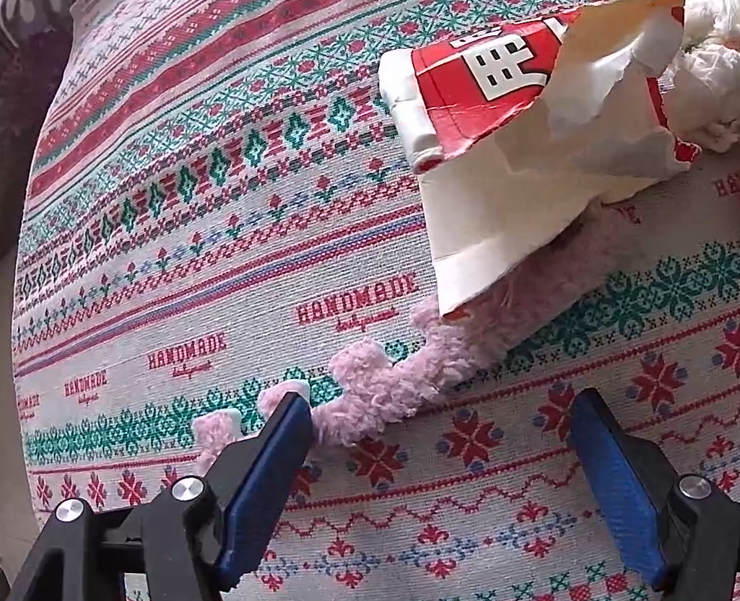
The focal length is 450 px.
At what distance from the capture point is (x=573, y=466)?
0.352ft

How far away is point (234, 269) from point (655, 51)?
144mm

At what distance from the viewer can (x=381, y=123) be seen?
0.145 m

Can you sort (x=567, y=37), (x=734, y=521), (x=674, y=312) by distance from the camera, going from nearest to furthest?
(x=734, y=521), (x=567, y=37), (x=674, y=312)

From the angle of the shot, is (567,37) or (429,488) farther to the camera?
(429,488)

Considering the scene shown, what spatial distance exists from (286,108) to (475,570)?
0.171m

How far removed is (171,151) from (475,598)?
0.204 m

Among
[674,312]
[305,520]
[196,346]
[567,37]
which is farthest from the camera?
[196,346]

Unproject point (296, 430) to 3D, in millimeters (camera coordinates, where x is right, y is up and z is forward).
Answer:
(-20, -33, 110)

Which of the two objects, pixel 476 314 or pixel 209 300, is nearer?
pixel 476 314

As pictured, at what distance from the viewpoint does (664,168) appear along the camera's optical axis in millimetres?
86

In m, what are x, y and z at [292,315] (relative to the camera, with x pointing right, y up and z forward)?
(-0.025, -0.005, 0.144)

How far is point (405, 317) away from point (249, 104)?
0.353ft

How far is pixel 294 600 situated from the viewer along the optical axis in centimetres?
12.6

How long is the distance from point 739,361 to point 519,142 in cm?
9.0

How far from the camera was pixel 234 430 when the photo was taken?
13.4cm

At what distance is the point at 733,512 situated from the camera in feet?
0.178

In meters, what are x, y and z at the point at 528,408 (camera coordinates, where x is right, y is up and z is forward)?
(0.043, -0.030, 0.114)

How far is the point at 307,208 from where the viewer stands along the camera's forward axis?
148mm

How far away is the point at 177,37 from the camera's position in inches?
7.58

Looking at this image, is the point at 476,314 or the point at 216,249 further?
the point at 216,249

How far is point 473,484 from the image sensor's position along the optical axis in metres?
0.116

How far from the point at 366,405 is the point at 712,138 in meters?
0.127
